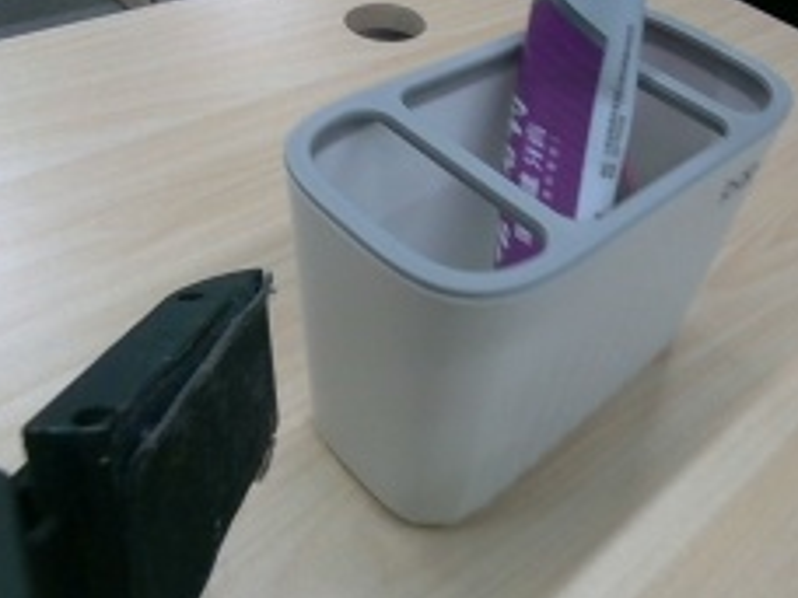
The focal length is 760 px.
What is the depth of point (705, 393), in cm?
29.0
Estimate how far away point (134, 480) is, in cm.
6.4
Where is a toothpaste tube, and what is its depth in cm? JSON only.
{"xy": [582, 43], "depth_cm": 21.5}
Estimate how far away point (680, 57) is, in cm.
25.7
